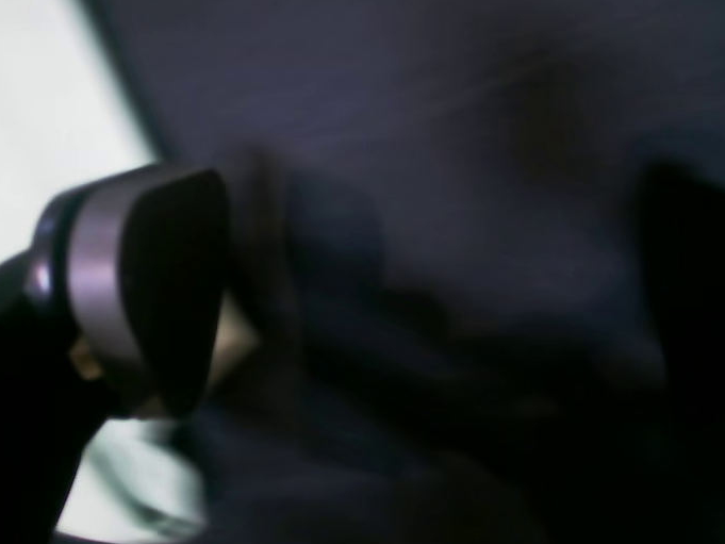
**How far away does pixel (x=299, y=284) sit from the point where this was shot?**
160 mm

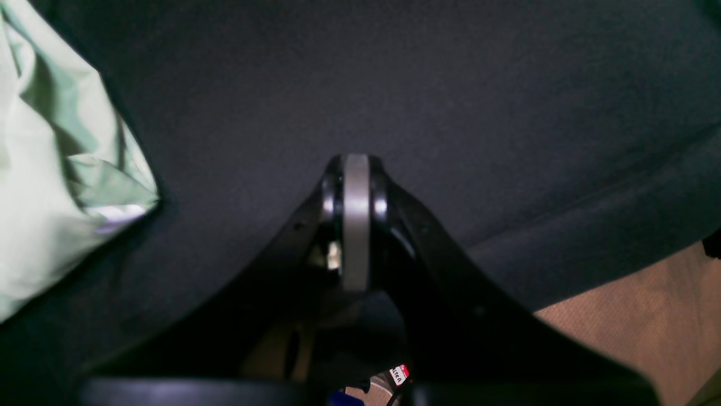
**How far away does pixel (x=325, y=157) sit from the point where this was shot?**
213 mm

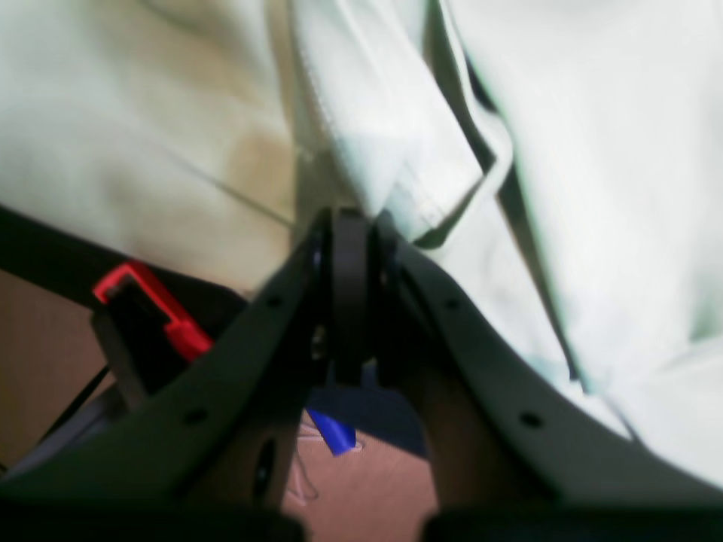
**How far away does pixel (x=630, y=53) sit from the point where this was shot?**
116 mm

